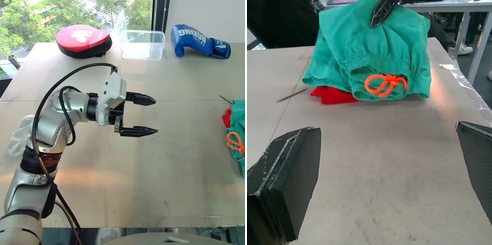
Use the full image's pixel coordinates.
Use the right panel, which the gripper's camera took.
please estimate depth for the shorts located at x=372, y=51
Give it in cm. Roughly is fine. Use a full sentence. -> The shorts located at x=372, y=51 has a depth from the camera of 34 centimetres.
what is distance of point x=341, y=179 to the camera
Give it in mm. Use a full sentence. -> The distance between the lens and point x=341, y=179 is 266 millimetres.
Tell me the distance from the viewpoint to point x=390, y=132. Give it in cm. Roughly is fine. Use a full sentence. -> Point x=390, y=132 has a depth from the camera of 33 centimetres.
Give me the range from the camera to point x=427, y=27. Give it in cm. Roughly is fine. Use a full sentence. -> In this image, the depth of point x=427, y=27 is roughly 38 centimetres.
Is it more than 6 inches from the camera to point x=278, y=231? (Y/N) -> N
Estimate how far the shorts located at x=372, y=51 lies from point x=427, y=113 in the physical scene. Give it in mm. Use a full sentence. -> Going straight from point x=427, y=113 to the shorts located at x=372, y=51 covers 146 millimetres.
